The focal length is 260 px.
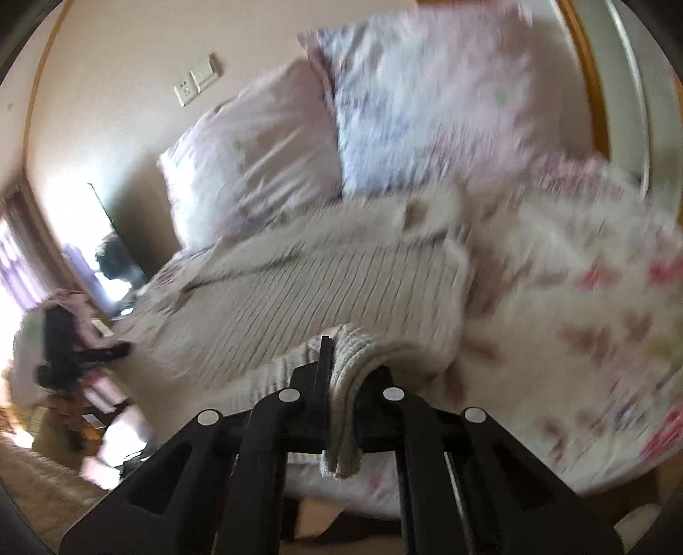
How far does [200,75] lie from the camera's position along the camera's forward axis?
0.474 m

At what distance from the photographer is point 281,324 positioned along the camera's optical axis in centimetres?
25.3

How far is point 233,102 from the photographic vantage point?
0.435 meters

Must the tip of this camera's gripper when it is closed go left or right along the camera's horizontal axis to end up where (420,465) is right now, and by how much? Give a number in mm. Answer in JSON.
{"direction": "right", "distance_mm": 17}

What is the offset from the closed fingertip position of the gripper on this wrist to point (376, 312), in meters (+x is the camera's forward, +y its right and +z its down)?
(0.086, 0.028, -0.008)

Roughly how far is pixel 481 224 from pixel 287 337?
0.242 meters

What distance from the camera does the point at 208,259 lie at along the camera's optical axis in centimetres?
53.2

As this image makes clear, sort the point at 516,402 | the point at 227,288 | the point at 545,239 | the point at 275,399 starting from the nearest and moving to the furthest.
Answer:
the point at 275,399 < the point at 516,402 < the point at 545,239 < the point at 227,288

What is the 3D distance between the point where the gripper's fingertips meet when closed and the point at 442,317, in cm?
8.7

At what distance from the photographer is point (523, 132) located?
275 millimetres

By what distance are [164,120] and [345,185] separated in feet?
2.183

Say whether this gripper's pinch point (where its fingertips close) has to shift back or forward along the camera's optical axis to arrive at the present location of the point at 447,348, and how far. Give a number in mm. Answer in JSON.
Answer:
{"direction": "forward", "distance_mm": 27}

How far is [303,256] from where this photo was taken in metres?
0.359

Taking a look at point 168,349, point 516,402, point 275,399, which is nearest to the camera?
point 275,399

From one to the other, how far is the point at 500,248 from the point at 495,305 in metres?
0.077

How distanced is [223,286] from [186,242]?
0.365 metres

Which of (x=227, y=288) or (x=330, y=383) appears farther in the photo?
(x=227, y=288)

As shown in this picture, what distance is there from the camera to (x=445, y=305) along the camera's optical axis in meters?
0.185

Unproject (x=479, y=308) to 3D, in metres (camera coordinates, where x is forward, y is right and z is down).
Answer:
(0.181, 0.106, 0.023)

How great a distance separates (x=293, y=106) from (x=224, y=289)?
359 millimetres

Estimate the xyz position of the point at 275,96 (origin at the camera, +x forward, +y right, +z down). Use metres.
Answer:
(0.413, -0.127, -0.353)

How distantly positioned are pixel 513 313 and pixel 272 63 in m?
0.667

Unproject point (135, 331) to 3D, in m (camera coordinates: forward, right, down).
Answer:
(0.427, -0.437, 0.116)

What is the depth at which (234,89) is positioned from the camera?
1.656 ft

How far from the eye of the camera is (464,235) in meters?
0.258

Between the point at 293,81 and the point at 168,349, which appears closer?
the point at 168,349

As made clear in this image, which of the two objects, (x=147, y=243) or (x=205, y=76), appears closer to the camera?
(x=205, y=76)
